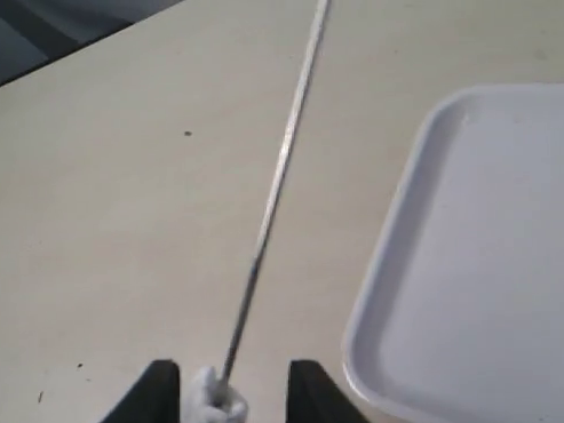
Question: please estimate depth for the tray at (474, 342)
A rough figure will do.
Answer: About 278mm

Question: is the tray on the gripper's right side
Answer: Yes

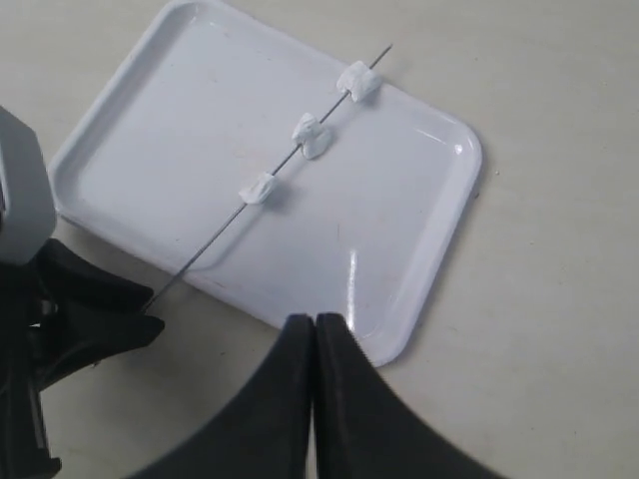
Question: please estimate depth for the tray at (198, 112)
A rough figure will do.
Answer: About 361mm

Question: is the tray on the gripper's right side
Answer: No

